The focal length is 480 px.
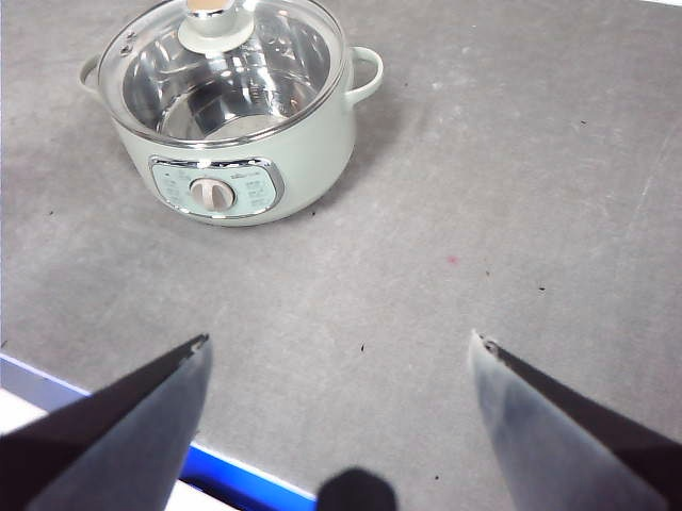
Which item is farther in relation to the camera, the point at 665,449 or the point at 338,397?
the point at 338,397

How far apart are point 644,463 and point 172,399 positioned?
86mm

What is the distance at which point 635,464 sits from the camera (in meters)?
0.072

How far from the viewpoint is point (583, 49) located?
650mm

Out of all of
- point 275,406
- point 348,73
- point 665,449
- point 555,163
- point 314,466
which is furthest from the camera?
point 555,163

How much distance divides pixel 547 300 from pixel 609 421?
1.316 ft

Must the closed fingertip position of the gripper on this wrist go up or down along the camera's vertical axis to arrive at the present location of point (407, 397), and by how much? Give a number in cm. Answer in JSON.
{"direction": "down", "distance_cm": 10.0}

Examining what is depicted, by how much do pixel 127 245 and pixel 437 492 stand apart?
391 millimetres

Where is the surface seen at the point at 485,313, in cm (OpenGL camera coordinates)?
(13.0, -5.7, -45.9)

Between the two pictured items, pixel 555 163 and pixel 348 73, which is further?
pixel 555 163

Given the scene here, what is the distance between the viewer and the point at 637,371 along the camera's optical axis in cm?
42.4

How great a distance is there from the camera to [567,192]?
1.732 feet

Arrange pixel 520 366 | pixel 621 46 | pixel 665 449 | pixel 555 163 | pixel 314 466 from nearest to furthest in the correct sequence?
pixel 665 449
pixel 520 366
pixel 314 466
pixel 555 163
pixel 621 46

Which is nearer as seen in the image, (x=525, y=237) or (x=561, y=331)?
(x=561, y=331)

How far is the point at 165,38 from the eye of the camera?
503 mm

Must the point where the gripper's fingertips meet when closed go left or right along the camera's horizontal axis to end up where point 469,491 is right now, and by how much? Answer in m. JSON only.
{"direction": "right", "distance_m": 0.095}

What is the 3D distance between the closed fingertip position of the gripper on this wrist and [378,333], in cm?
32.5

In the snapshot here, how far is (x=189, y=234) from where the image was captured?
0.523m

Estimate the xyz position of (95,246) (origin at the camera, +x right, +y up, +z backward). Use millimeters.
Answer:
(-273, 8, -520)

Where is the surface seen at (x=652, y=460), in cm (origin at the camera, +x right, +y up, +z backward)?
(4.4, -3.0, -6.9)

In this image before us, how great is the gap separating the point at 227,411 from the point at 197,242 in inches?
7.36

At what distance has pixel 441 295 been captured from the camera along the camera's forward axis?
1.546 ft

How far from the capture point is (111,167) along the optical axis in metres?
0.578

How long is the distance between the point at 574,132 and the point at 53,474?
0.618m

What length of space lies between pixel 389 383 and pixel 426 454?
0.065m

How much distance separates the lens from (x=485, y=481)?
0.385 meters

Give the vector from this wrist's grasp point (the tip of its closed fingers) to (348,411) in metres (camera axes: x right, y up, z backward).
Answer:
(0.000, -0.111, -0.284)
